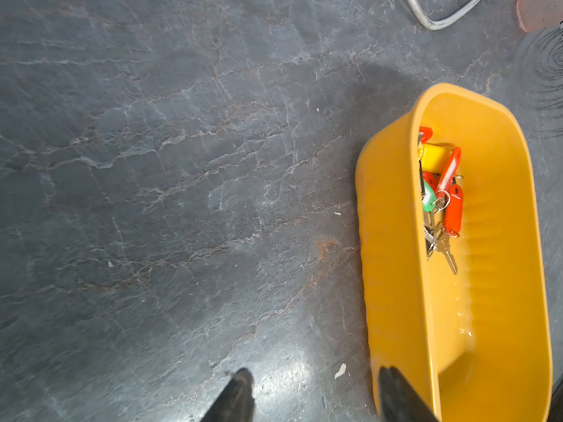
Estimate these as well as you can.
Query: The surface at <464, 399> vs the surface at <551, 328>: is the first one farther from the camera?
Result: no
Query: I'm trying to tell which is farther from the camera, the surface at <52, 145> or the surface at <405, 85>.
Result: the surface at <405, 85>
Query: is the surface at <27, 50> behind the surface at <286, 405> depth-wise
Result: no
